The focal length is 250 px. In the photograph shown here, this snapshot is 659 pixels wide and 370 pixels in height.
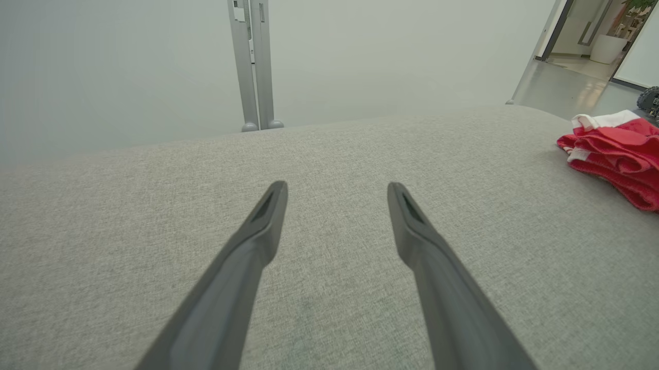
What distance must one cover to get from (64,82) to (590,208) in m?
0.831

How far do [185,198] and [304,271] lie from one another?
12.7 cm

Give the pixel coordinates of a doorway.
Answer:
[582,31]

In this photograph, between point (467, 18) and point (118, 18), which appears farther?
point (467, 18)

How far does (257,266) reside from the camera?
75 mm

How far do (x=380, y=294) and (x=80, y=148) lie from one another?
691mm

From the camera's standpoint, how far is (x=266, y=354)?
129mm

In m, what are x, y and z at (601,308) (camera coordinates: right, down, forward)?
(0.191, 0.093, 0.163)

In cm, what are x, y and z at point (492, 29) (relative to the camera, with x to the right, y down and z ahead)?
(51.2, -46.1, 76.1)

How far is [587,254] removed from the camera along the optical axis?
19.9 cm

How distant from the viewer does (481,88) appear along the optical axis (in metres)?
0.890

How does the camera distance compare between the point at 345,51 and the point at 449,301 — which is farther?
the point at 345,51

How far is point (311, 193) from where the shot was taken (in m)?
0.231

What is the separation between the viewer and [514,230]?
211 mm

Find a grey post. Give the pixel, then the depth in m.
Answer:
(259, 60), 0.573 m

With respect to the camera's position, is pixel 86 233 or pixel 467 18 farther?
pixel 467 18

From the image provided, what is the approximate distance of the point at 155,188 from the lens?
0.737 ft

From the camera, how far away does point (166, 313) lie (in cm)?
14.1

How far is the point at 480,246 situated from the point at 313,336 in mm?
144
